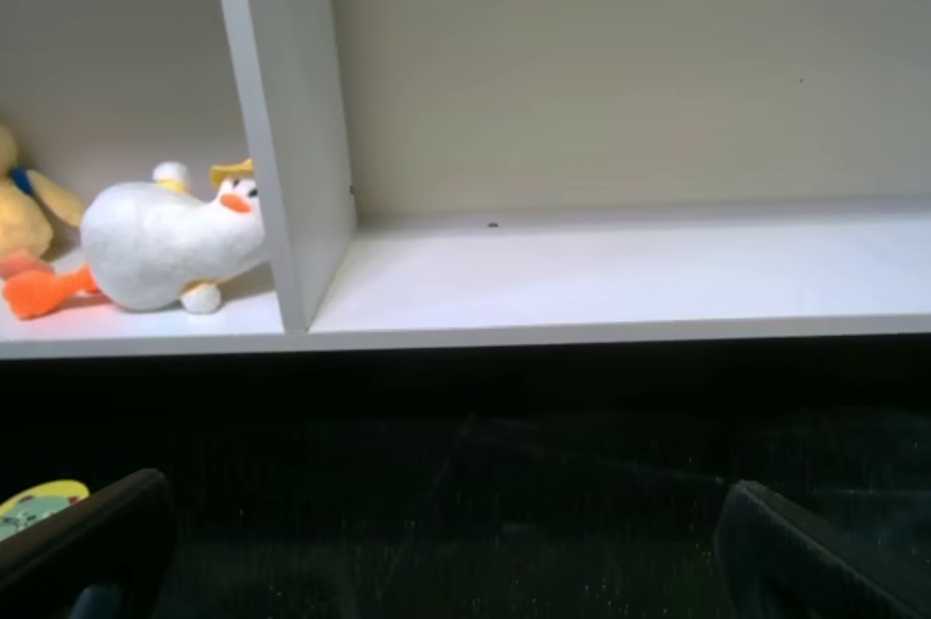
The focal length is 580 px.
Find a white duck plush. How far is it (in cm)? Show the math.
Location: (172, 243)
Edges: (131, 184), (136, 309)
Apparent span = √((136 − 131)² + (309 − 184)²) = 125 px
True span ≈ 7.4 cm
Distance = focal length × true span ÷ apparent span = 580 × 7.4 ÷ 125 = 34.3 cm
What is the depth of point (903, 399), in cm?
37.8
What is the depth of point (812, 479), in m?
0.326
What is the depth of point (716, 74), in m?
0.405
